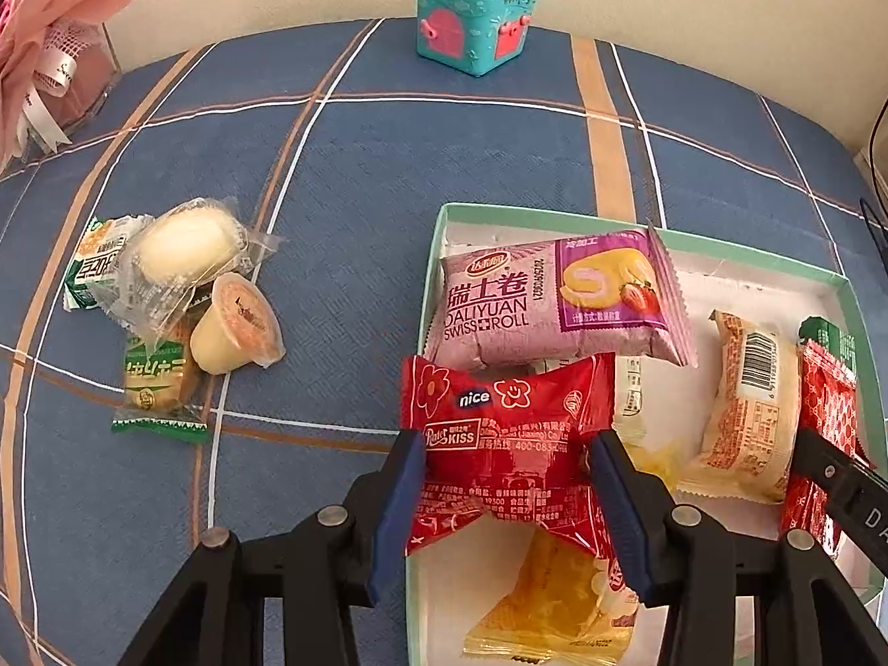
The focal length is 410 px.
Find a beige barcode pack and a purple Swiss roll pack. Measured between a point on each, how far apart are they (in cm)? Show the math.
Beige barcode pack: at (751, 404), depth ≈ 15.4 cm
Purple Swiss roll pack: at (560, 299), depth ≈ 14.3 cm
Offset in the image plane ≈ 9.9 cm
Depth offset = 15.4 − 14.3 = 1.1 cm
Distance = √(offset in the image plane² + depth offset²) = √(9.9² + 1.1²) = 10.0 cm
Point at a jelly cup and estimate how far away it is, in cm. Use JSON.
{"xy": [236, 325], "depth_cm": 14.5}
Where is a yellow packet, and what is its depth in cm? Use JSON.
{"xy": [560, 602], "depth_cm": 11.9}
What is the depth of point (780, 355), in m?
0.167
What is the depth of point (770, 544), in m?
0.066
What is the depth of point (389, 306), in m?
0.190
